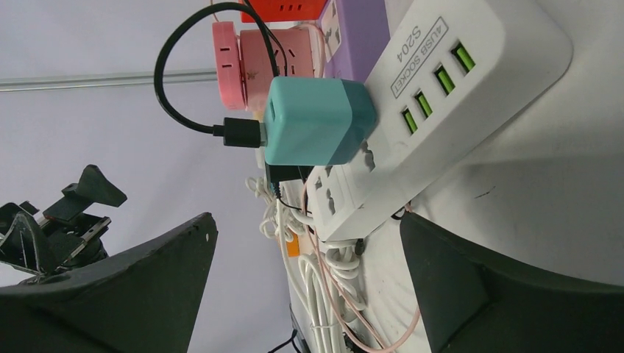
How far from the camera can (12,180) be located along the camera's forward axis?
82.1 cm

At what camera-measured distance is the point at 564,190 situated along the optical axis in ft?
0.347

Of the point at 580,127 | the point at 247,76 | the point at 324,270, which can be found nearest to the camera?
the point at 580,127

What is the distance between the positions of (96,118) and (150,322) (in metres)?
0.983

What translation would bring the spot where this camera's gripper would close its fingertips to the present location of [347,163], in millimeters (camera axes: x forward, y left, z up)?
(25, -20, 26)

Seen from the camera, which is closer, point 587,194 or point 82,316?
point 82,316

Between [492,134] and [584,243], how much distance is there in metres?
0.052

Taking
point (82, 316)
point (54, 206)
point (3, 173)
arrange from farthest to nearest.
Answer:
1. point (3, 173)
2. point (54, 206)
3. point (82, 316)

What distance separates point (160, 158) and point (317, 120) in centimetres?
89.5

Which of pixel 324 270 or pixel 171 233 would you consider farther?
pixel 324 270

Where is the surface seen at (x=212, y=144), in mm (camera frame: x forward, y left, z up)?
(948, 301, 104)

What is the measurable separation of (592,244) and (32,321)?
14.3cm

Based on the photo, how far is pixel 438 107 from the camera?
0.369ft

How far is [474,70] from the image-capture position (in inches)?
3.86

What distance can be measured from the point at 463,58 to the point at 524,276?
0.228 ft

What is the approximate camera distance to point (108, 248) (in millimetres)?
874

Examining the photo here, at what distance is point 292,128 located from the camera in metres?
0.135

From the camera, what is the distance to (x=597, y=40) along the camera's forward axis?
0.301 ft

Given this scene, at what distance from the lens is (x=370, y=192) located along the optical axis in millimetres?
155

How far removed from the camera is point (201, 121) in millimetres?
942

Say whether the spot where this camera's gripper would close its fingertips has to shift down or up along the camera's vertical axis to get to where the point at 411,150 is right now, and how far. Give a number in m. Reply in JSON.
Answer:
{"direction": "up", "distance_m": 0.029}

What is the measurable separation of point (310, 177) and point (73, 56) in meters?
0.854

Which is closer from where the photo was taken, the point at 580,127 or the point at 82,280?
the point at 82,280

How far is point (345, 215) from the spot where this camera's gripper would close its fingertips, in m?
0.036

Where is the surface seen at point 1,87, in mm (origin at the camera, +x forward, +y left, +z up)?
(802, 790, 233)

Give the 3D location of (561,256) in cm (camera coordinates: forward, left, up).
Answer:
(11.0, -8.7, -2.7)

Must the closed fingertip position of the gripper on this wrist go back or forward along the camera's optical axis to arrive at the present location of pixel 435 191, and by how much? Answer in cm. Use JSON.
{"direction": "forward", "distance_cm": 2.6}
